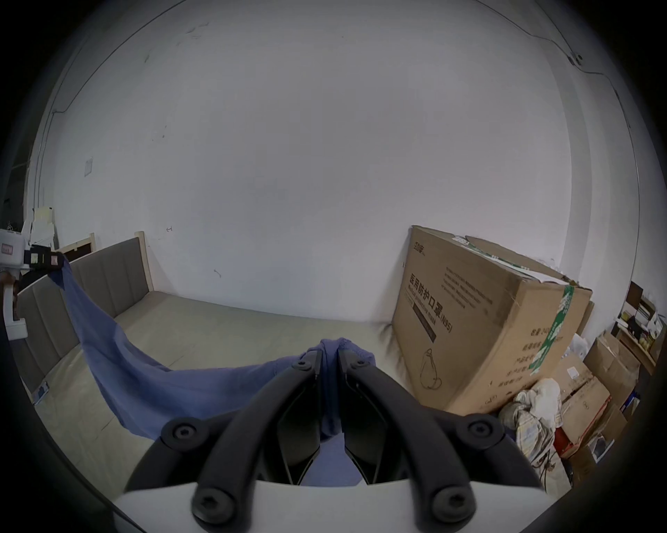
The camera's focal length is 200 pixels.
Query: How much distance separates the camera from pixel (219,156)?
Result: 73.2 centimeters.
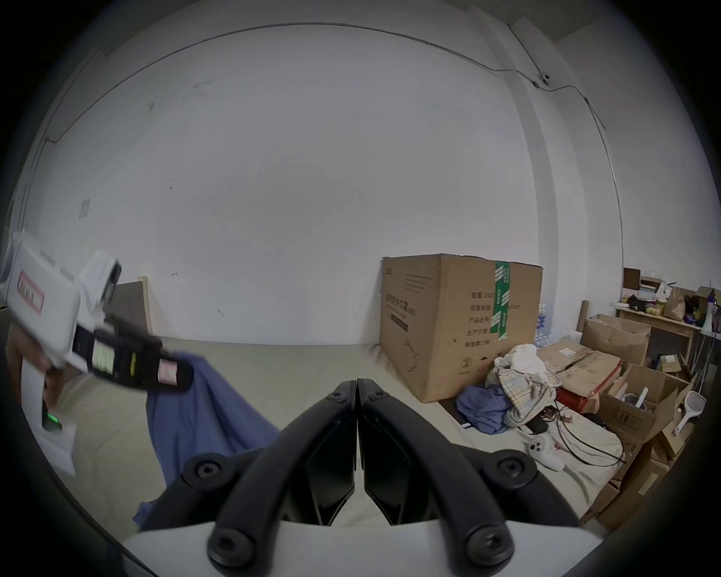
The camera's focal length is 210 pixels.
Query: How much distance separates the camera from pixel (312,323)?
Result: 116.2 centimeters.
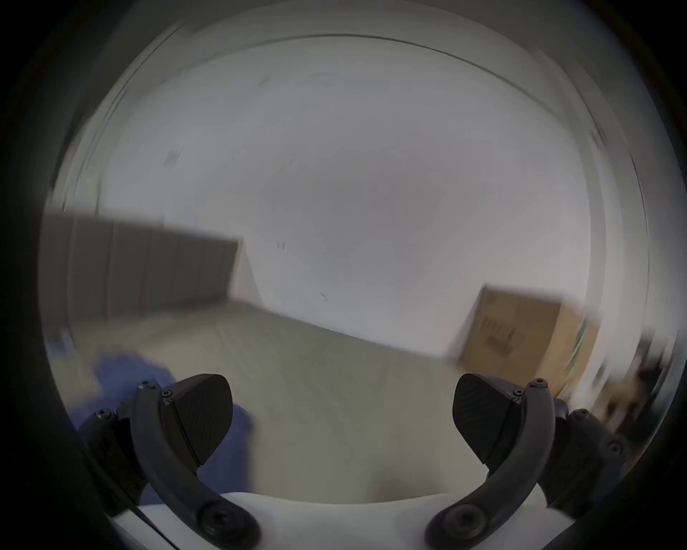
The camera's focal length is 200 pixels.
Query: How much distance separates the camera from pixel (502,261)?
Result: 106.2 centimeters.
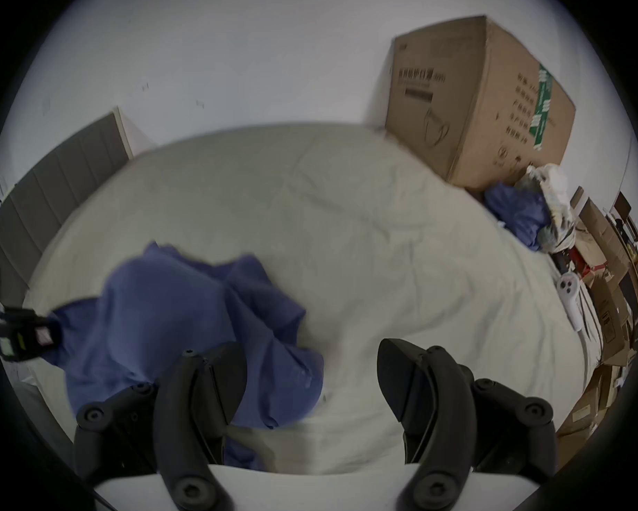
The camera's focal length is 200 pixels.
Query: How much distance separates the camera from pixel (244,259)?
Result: 22.8 centimeters.
